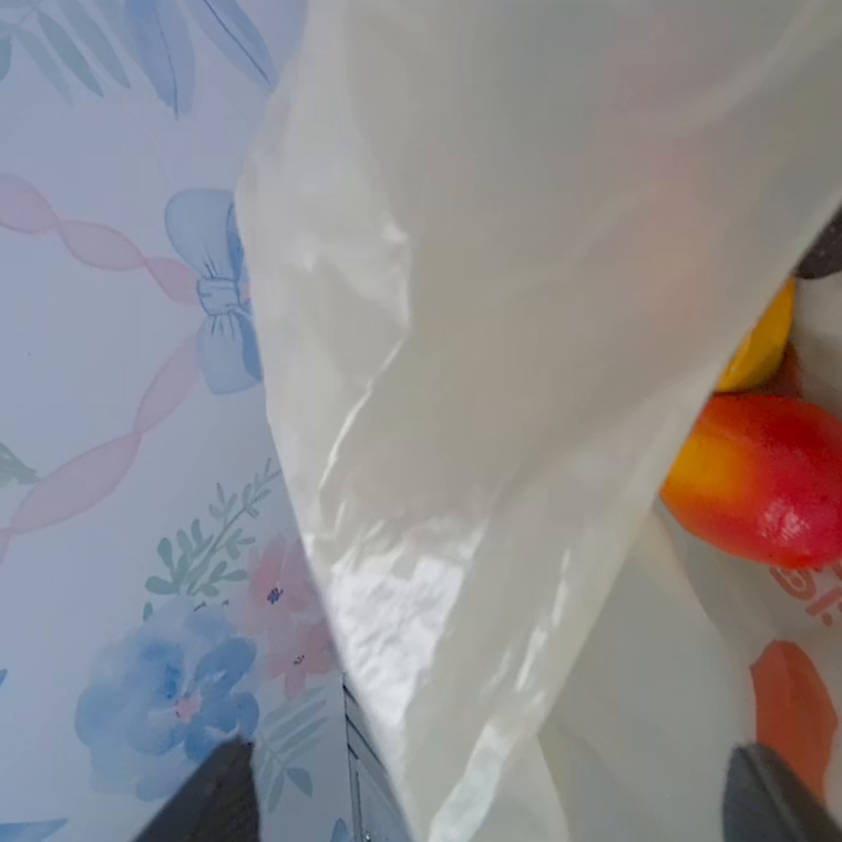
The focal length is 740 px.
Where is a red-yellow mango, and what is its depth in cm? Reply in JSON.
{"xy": [771, 490], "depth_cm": 21.4}
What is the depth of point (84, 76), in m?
0.481
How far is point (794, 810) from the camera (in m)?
0.078
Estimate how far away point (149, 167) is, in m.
0.511
